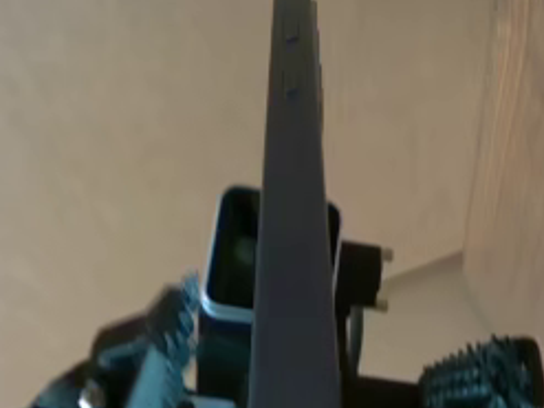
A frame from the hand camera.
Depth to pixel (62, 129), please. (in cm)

50.7cm

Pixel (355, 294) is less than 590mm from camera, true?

Yes

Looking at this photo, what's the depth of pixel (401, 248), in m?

0.827m

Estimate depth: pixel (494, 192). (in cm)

70.0cm

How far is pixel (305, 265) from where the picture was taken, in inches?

3.4in

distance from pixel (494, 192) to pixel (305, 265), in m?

0.652m

